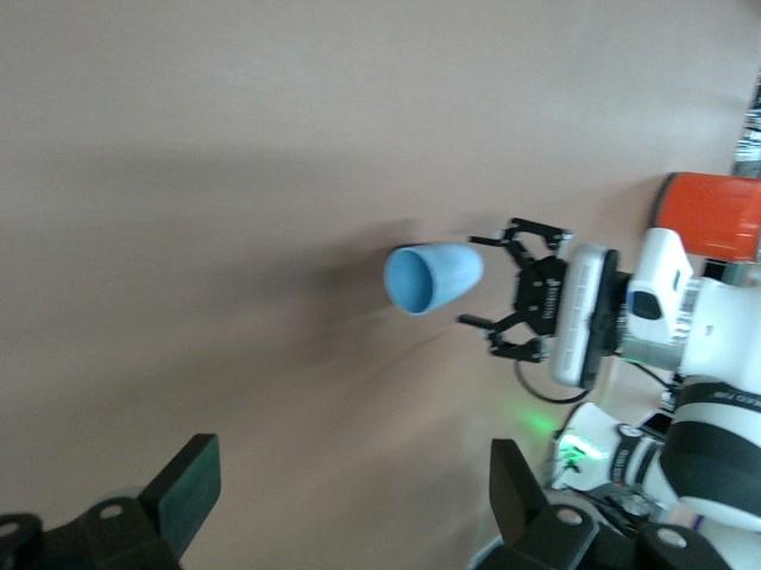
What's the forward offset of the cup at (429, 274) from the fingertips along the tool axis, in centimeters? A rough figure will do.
Roughly 37 cm

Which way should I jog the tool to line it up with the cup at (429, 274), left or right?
Right

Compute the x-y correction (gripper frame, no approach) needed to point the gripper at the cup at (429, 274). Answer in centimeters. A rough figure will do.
Right 6 cm, up 5 cm

